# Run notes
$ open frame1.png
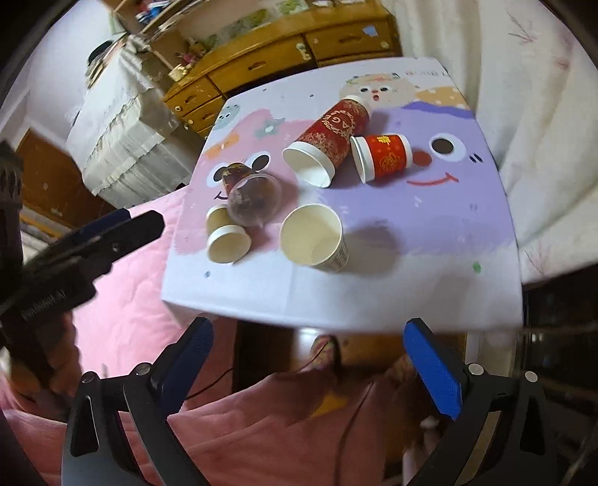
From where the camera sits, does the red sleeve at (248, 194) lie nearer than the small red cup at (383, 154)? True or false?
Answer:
false
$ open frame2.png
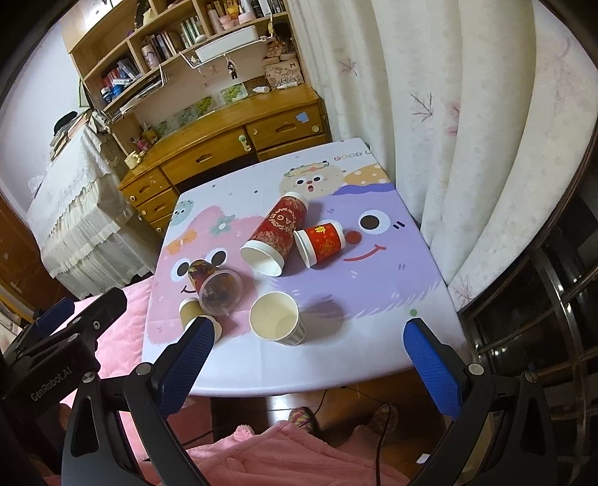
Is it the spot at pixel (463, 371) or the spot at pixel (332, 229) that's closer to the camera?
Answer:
the spot at pixel (463, 371)
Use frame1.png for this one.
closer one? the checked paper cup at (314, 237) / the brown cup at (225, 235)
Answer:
the checked paper cup
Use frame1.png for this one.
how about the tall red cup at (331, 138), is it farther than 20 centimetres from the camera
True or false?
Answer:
true
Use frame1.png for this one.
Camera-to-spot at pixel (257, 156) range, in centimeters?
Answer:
43.9 centimetres
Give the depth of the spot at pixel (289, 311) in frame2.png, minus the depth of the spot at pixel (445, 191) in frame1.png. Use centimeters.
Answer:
10.6 centimetres
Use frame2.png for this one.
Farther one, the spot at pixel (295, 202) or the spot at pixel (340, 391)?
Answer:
the spot at pixel (340, 391)
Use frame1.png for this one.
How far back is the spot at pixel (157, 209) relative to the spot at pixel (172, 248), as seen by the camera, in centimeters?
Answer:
33.1 centimetres
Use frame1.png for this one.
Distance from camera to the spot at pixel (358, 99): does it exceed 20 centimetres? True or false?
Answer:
true
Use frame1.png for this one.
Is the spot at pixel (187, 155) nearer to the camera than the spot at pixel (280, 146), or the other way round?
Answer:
the spot at pixel (280, 146)
